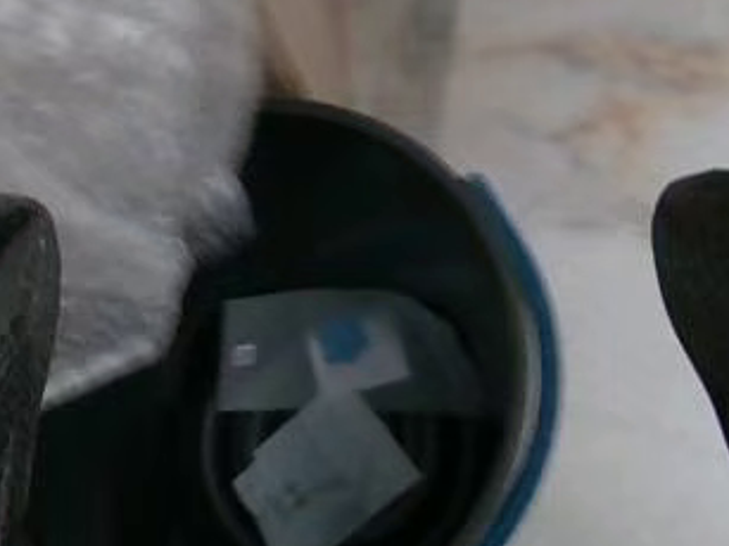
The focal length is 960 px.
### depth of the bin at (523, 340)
46.4 centimeters.

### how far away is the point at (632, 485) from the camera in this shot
70.1 centimeters.

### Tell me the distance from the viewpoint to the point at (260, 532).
67.0 centimeters.

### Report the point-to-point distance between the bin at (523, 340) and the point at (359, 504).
24.5 centimeters.

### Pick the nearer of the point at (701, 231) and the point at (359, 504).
The point at (701, 231).

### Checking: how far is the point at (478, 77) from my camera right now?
83.1 centimeters.

